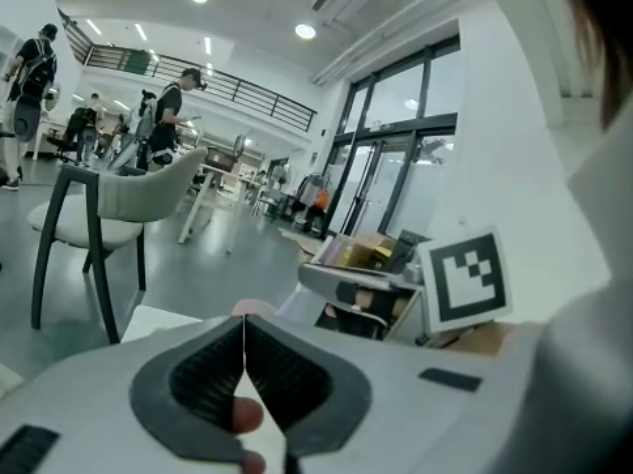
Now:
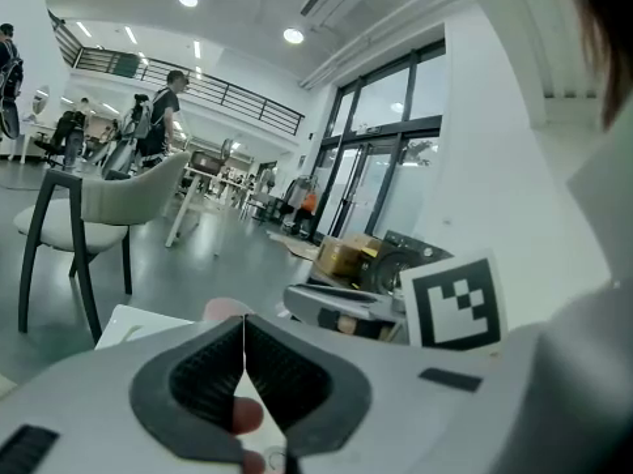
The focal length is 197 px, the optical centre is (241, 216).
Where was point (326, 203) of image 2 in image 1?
[338, 200]
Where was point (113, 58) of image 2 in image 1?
[123, 55]
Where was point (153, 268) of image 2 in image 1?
[166, 264]
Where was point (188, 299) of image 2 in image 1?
[200, 296]
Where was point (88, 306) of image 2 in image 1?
[103, 302]
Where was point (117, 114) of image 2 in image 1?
[126, 110]
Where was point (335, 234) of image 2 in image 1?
[348, 232]
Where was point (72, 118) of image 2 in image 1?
[84, 114]
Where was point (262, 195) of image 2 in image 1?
[273, 191]
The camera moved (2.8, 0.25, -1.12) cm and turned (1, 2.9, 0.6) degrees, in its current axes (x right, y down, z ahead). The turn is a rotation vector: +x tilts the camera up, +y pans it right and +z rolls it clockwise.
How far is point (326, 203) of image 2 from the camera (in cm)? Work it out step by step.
Same point in image 1: (338, 200)
Lens distortion: small
Without the rotation = (338, 200) rotated by (-1, -2.9, -0.6) degrees = (326, 203)
Parallax in x = 326 - 326 = 0 px, too small to triangulate
Estimated depth ~ 428.6 cm
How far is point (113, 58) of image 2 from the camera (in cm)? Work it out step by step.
Same point in image 1: (123, 55)
Lens distortion: too large to triangulate
Estimated depth ~ 432.6 cm
